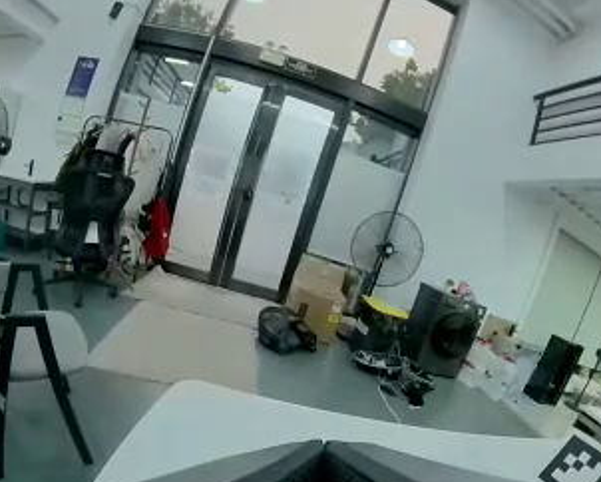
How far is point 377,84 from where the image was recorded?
3353 millimetres

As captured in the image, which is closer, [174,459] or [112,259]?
[174,459]

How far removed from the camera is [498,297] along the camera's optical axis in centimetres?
340.8

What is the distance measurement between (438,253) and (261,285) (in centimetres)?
209.0

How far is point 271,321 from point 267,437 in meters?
2.066

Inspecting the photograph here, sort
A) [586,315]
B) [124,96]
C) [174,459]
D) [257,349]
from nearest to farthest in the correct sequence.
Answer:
[174,459], [257,349], [124,96], [586,315]

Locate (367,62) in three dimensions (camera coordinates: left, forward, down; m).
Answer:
(-0.740, 3.306, -2.099)

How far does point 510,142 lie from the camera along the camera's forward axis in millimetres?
3225

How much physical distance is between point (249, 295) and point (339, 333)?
3.672 feet

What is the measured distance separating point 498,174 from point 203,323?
11.955 feet

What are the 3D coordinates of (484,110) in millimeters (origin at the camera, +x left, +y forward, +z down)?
(-2131, 3167, -1626)

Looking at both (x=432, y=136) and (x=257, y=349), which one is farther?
(x=432, y=136)

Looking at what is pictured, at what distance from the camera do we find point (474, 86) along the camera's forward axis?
10.284ft

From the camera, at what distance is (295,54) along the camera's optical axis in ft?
10.584

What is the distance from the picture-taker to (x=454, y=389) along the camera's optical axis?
2473mm

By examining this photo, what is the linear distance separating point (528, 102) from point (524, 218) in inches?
59.23

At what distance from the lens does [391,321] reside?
8.154 ft

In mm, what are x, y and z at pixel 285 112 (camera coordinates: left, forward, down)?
(170, 3284, -1421)

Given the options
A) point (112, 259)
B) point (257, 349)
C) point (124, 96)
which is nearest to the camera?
point (257, 349)

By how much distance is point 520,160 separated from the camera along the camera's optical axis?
3.146 meters

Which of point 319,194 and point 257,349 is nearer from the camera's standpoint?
point 257,349

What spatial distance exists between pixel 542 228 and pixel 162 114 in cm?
487.6

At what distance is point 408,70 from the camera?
3.377m
